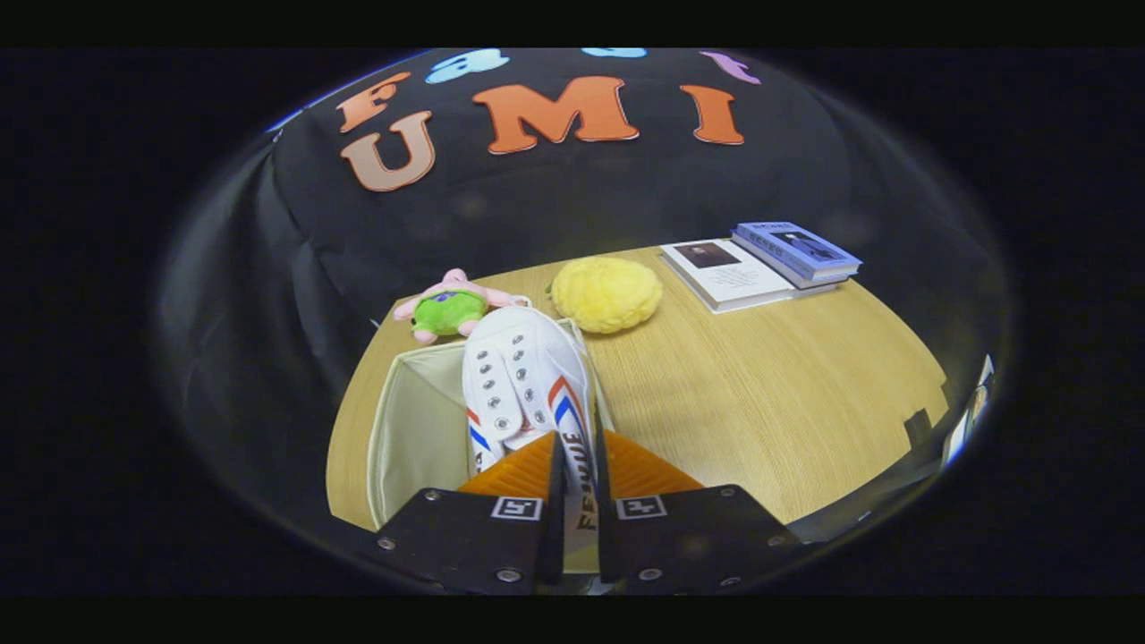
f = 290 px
Is the yellow fluffy ball too wide to fit between gripper fingers opened all the way to 70 mm? -> Yes
What is the camera-frame offset (left/right, up/down, forward/back) of the white book at (733,283) relative to the yellow fluffy ball at (606,287)? I need it in millimetres. -> 248 mm to the right / 35 mm up / 88 mm forward
